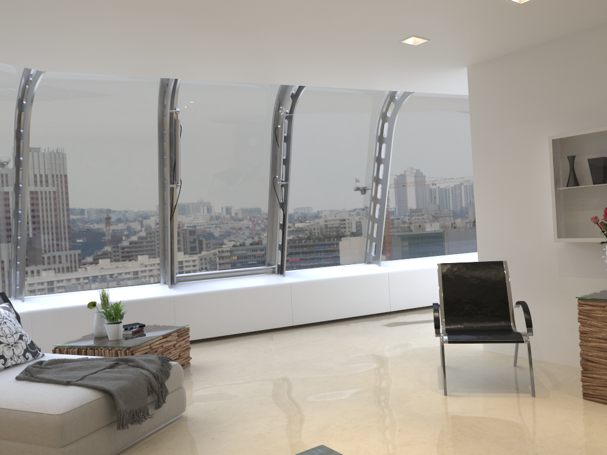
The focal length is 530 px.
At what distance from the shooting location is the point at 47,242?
613 centimetres

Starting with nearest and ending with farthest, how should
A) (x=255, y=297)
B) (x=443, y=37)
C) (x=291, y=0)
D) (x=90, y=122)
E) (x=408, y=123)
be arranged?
(x=291, y=0) → (x=443, y=37) → (x=90, y=122) → (x=255, y=297) → (x=408, y=123)

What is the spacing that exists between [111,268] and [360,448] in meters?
4.34

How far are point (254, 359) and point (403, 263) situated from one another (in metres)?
3.30

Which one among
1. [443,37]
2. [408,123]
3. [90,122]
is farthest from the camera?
[408,123]

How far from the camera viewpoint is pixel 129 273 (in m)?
6.62

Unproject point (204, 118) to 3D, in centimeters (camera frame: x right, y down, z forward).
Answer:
(-122, -134, 648)

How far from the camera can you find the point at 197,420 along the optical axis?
12.7 ft

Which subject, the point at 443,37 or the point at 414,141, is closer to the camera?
the point at 443,37

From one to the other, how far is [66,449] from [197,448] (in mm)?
797

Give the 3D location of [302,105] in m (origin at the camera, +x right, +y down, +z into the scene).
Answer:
(-0.02, -1.60, 6.88)

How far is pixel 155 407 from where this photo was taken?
3622 mm

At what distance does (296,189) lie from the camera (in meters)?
7.26

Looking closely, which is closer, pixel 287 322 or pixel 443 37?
pixel 443 37

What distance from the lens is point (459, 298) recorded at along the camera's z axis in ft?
15.6

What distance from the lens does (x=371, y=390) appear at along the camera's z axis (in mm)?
4340

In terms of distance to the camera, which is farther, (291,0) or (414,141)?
(414,141)

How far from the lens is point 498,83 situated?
5.09m

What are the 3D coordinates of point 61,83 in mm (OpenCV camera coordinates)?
(-2588, -1543, 5618)

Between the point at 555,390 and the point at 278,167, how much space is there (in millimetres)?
4060

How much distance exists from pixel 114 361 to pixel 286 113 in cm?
401

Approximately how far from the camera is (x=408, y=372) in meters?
4.76

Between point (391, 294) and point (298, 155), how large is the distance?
243cm
